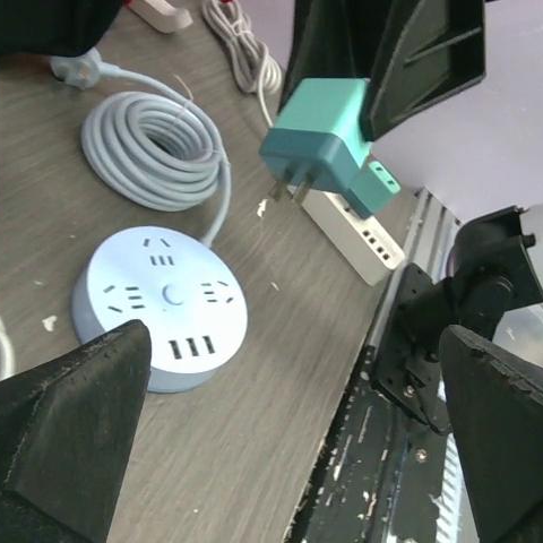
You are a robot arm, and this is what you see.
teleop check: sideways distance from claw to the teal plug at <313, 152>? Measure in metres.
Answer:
0.007m to the right
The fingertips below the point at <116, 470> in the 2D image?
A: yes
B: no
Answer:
B: no
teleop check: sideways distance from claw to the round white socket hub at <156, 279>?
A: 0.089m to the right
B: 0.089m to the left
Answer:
B: 0.089m to the left
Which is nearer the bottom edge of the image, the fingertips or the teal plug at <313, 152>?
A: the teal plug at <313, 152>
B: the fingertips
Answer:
B: the fingertips
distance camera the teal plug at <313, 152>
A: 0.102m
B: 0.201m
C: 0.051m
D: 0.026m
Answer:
B: 0.201m
